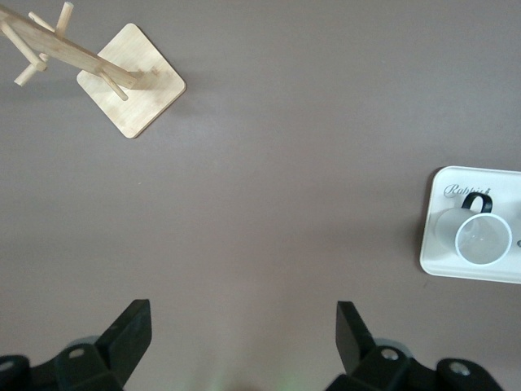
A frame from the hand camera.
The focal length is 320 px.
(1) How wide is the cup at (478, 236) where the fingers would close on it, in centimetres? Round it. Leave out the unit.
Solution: 9
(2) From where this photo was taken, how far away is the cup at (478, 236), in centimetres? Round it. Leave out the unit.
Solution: 62
